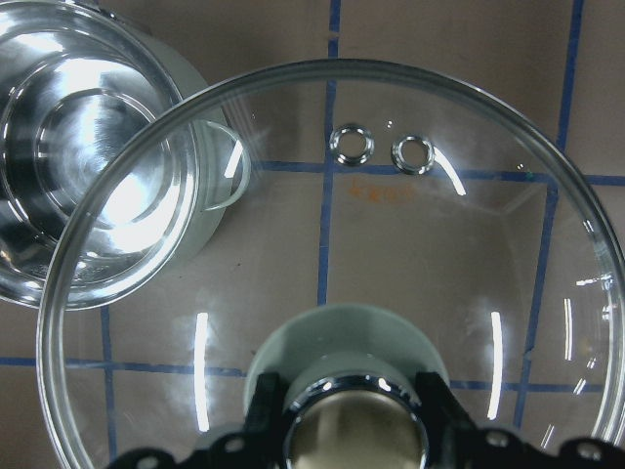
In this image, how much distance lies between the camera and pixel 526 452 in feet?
0.349

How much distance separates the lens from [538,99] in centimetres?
44.9

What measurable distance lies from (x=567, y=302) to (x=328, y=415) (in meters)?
0.456

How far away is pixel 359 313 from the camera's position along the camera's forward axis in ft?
0.501

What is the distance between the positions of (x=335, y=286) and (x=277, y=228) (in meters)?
0.106

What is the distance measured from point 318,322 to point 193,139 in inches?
9.83

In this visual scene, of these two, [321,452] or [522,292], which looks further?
[522,292]

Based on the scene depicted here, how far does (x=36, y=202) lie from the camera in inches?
17.13

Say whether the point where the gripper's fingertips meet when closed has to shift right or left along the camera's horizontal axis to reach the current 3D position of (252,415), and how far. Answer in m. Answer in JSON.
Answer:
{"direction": "left", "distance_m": 0.029}

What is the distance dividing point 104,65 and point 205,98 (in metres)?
0.286

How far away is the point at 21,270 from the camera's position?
38.3 centimetres

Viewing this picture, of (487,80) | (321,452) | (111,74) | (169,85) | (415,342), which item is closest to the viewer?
(321,452)

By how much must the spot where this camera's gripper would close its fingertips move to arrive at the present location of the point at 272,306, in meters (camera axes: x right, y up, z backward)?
(-0.056, -0.015, -0.293)

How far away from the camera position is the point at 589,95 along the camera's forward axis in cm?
44.7

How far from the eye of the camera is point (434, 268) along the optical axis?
1.541ft

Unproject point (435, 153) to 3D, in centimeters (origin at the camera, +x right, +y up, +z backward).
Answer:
(7.4, 4.9, -28.6)

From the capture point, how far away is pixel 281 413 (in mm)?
138

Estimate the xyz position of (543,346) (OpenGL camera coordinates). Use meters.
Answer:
(0.251, -0.128, -0.502)

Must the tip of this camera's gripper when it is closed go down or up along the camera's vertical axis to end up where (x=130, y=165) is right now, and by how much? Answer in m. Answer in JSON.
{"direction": "up", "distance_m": 0.086}

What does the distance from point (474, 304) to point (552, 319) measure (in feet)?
0.288

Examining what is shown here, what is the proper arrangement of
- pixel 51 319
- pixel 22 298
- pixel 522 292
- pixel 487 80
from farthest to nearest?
1. pixel 522 292
2. pixel 487 80
3. pixel 22 298
4. pixel 51 319

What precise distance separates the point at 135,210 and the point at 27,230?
10.1 cm

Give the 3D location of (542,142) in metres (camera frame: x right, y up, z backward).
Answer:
(0.089, 0.036, -0.180)

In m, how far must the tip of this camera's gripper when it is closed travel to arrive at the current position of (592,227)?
0.120

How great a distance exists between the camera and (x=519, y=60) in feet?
1.455

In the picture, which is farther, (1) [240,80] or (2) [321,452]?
(1) [240,80]

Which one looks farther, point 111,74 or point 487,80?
point 487,80
